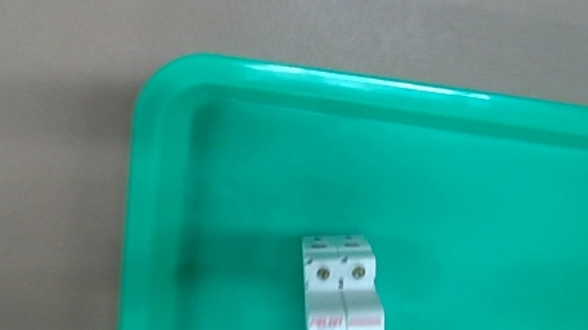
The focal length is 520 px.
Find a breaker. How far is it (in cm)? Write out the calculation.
Position in the image: (343, 317)
Edges: (307, 321), (384, 317)
Size in pixels = √((384 - 307)² + (321 - 317)²) = 77 px
Actual size ≈ 3.6 cm
Depth = focal length · actual size / size in pixels = 520 · 3.6 / 77 = 24.3 cm
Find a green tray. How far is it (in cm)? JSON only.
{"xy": [539, 200], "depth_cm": 28.9}
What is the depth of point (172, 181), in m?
0.280
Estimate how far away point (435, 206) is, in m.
0.291
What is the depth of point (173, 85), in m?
0.251
